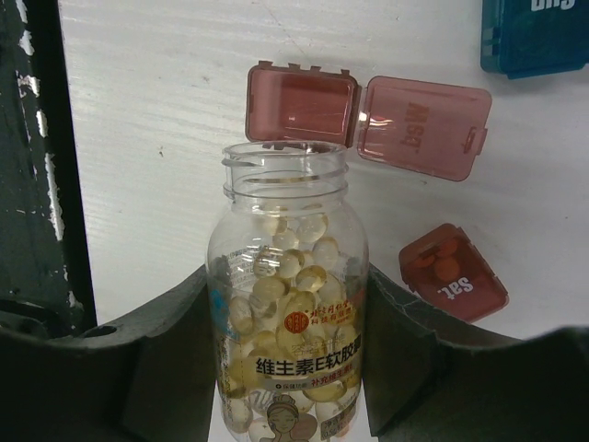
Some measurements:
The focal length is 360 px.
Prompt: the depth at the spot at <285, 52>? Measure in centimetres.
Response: 13.8

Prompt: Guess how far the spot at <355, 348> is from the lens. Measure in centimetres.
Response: 10.8

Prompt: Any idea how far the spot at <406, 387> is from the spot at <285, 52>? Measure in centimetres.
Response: 12.1

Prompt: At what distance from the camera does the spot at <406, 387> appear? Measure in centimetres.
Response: 7.7

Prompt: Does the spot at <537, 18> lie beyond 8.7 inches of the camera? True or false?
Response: false

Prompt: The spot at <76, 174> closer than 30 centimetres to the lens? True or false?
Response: true

